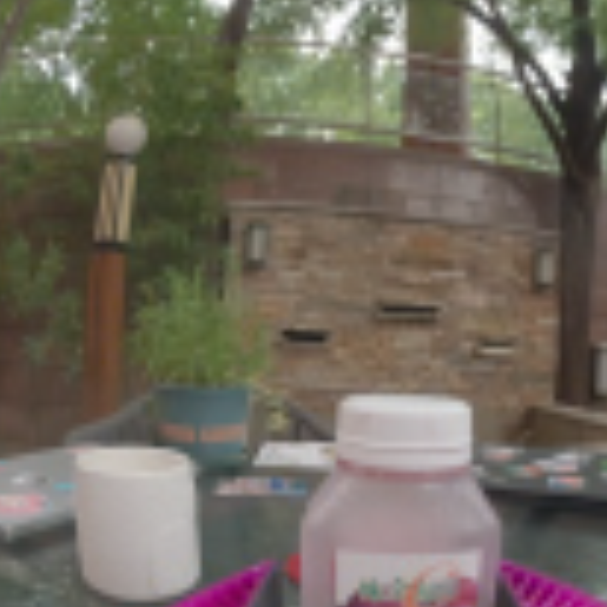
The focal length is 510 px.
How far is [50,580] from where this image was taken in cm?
30.4

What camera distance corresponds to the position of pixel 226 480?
616mm

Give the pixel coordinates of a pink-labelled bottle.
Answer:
[397, 604]

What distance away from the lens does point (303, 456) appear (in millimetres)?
771

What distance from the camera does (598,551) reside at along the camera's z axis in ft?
1.18

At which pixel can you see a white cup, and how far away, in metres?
(138, 521), 0.299 metres

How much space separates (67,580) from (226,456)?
37.2cm

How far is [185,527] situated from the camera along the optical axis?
0.32 metres

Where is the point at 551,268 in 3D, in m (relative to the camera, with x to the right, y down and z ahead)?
(1.866, -0.307, 3.613)

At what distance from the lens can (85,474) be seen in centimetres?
30.7

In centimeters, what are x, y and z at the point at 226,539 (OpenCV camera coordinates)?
(-7.5, 20.8, 42.6)

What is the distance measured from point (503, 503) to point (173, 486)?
1.250 feet

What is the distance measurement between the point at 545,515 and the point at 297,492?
287mm

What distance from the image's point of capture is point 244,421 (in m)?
0.69

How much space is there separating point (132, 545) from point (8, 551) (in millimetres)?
154

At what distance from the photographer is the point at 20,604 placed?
10.24 inches
